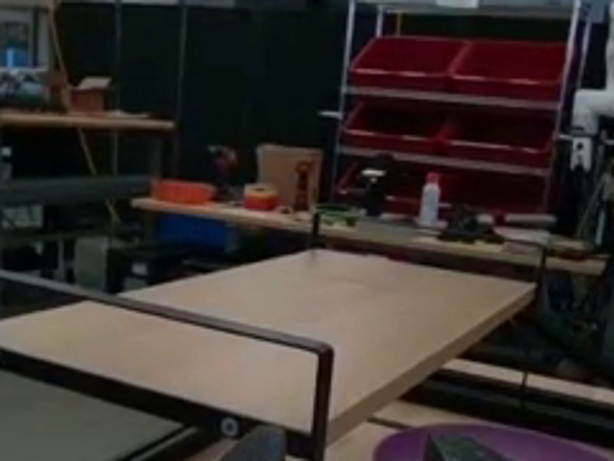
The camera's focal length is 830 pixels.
**Question:** Which is at a greater distance from the camera, point (296, 95) or point (304, 324)?
**Answer:** point (296, 95)

**Question:** Which is at a greater distance from the camera, point (105, 362) or point (467, 113)?
**Answer:** point (467, 113)

**Question:** Which is at a greater distance from the camera, point (240, 291) or point (594, 64)?
**Answer:** point (594, 64)

**Question:** Estimate depth: point (87, 166). Give it in metres. No need to be exact.
**Answer:** 3.8 m

**Question:** How much distance lies between point (105, 362) and point (594, 64), point to point, in metres? No need to be exact.
**Answer:** 3.5 m

